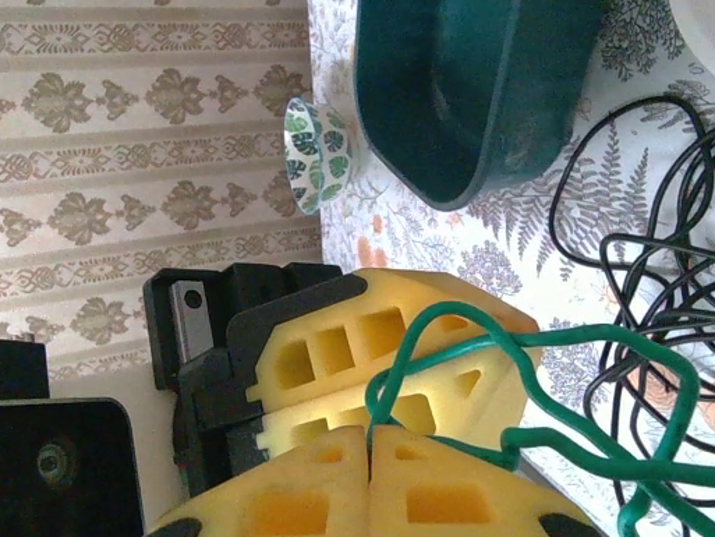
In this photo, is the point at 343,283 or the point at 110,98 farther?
the point at 110,98

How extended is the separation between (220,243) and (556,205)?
0.544 meters

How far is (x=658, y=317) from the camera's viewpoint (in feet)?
0.807

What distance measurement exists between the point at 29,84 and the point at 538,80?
0.600 metres

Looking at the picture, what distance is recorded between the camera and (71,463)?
111 mm

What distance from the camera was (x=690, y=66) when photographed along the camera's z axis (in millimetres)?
223

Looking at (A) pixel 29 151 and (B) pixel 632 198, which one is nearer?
(B) pixel 632 198

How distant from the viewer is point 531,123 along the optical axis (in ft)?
0.863

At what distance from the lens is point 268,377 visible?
0.133 meters

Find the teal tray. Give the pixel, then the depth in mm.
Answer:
(470, 50), 354 mm

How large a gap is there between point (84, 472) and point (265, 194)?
26.29 inches

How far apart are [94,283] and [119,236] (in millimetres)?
71

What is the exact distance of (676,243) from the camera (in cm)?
23.2

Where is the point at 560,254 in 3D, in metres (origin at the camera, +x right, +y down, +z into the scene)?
(0.119, -0.008, 0.316)

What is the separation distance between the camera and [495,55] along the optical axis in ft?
1.089

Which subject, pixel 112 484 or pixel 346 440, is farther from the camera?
pixel 112 484

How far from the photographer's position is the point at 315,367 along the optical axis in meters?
0.127

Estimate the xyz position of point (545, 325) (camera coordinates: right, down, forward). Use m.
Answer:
(0.118, 0.036, 0.340)
